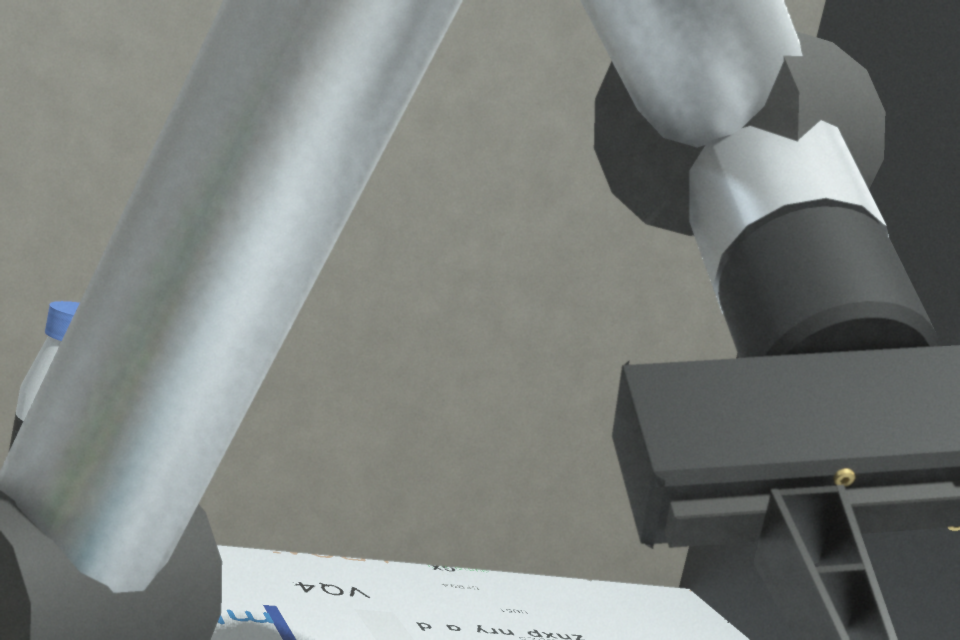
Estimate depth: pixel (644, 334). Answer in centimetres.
Roughly 349 centimetres from the viewpoint.

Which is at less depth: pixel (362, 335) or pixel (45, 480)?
Pixel (45, 480) is in front.

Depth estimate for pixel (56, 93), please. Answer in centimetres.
Looks like 297 centimetres.

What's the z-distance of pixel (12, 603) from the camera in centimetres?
Depth: 44 centimetres.

